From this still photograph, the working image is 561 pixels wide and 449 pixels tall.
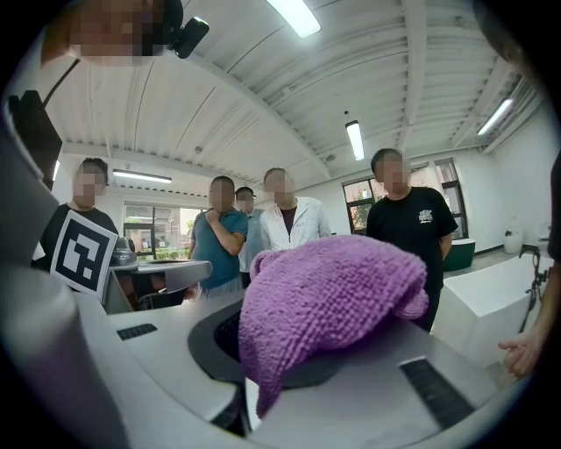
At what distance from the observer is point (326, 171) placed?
2.910 metres

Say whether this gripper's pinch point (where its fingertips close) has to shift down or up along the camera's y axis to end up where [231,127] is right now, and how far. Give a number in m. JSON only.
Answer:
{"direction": "up", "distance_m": 1.395}

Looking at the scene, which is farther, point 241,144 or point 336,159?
point 336,159

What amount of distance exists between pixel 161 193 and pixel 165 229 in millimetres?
1110

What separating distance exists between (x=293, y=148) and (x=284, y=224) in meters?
2.006

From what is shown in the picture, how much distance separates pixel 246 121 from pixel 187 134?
0.887m

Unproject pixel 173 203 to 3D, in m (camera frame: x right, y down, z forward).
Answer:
(-3.014, -0.599, 3.216)

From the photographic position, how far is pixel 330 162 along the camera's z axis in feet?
9.067

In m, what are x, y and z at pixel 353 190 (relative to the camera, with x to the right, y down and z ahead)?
(2.104, -0.910, 3.289)

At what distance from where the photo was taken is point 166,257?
10.786 feet

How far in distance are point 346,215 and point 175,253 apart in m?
5.214

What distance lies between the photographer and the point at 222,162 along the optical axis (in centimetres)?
235.8

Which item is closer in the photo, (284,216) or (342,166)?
(284,216)

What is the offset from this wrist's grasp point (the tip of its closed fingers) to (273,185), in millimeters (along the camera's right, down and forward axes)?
(-13, -270, 625)

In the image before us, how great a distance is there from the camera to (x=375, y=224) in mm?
672

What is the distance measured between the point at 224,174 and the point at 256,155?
89.6 centimetres

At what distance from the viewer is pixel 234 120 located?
1.438m

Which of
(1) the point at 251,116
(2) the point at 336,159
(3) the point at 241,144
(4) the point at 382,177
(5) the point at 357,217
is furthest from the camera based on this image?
(5) the point at 357,217

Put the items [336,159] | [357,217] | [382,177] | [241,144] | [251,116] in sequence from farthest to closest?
[357,217]
[336,159]
[241,144]
[251,116]
[382,177]

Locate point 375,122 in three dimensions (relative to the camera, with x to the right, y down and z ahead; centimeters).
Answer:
(155.8, -161.0, 149.4)

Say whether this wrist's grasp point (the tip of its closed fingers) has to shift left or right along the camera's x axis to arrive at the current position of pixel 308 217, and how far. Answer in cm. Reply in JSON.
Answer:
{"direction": "right", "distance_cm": 19.1}

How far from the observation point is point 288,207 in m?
0.798

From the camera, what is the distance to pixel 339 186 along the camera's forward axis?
339.4 cm

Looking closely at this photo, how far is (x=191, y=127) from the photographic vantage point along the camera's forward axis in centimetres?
136.1

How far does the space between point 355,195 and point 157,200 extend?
5464 millimetres

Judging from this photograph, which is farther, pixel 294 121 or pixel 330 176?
pixel 330 176

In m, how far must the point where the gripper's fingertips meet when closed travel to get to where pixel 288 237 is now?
0.664
